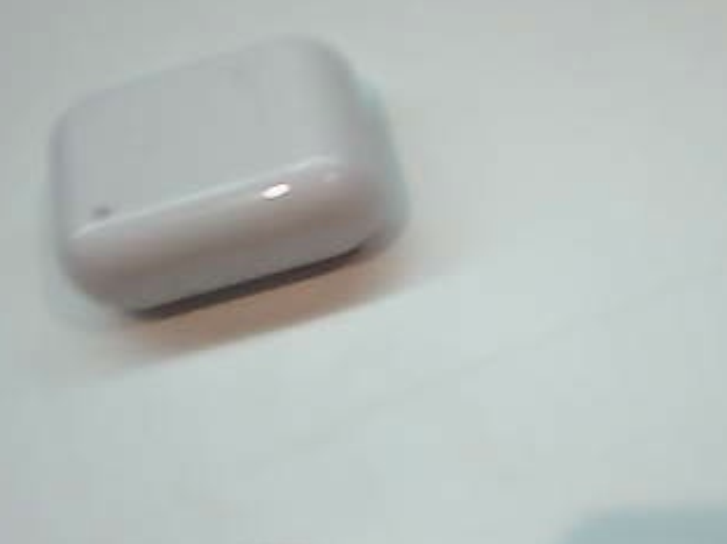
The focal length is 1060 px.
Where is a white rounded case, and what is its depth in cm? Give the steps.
Location: (225, 169)
Edge pixels: (53, 224), (389, 131)
Span in pixels = sqrt((389 - 53)^2 + (224 - 131)^2) = 349 px
Physical span: about 6.1 cm
Distance from the camera = focal length * physical span / span in pixels = 1060 * 6.1 / 349 = 18.5 cm
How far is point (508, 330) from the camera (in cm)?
17.8
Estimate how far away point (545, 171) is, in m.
0.193
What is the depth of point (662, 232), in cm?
18.4
